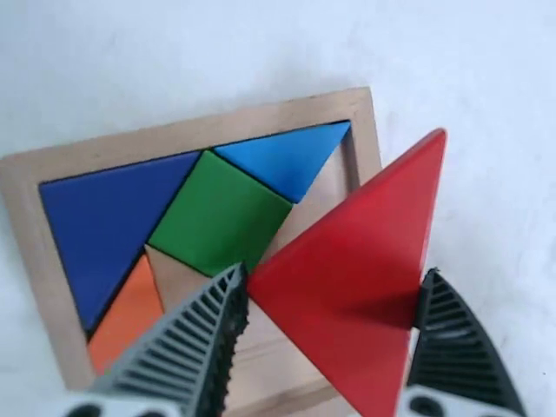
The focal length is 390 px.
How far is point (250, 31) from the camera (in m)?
0.136
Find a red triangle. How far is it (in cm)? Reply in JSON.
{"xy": [339, 290], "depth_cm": 11.0}
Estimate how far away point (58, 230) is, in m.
0.120
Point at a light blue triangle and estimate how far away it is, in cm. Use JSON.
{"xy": [287, 161], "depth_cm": 13.4}
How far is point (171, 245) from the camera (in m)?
0.128
